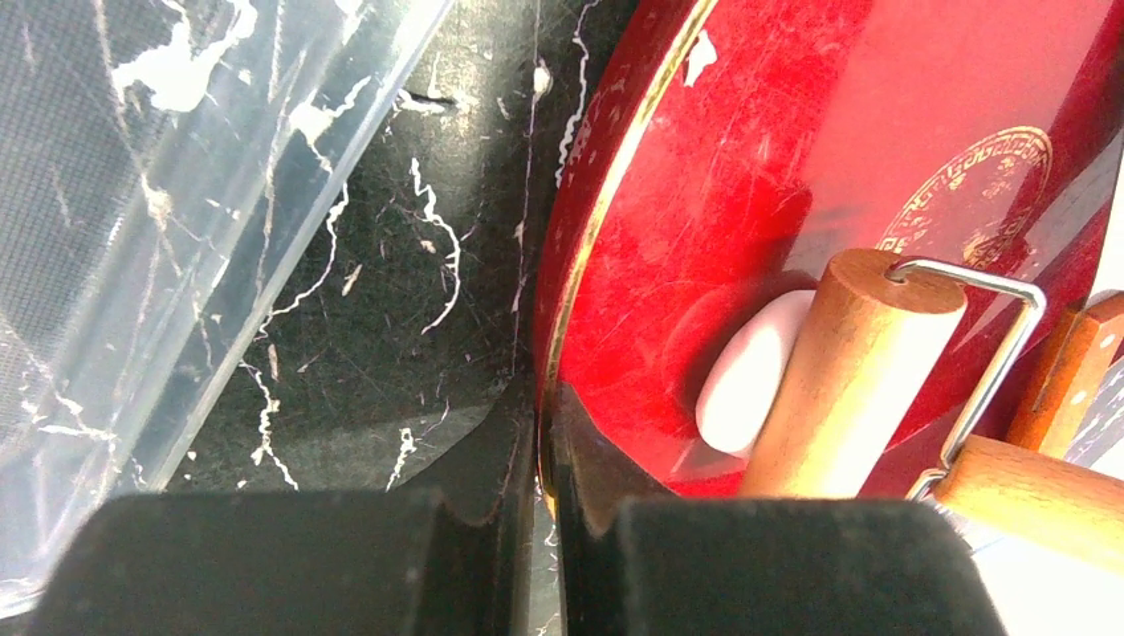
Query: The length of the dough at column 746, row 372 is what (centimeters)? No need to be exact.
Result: 5 centimeters
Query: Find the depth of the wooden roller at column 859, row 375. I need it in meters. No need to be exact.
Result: 0.14 meters
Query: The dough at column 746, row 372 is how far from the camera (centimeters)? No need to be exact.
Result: 15 centimeters
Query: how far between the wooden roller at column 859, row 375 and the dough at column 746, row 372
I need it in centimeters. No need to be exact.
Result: 3 centimeters
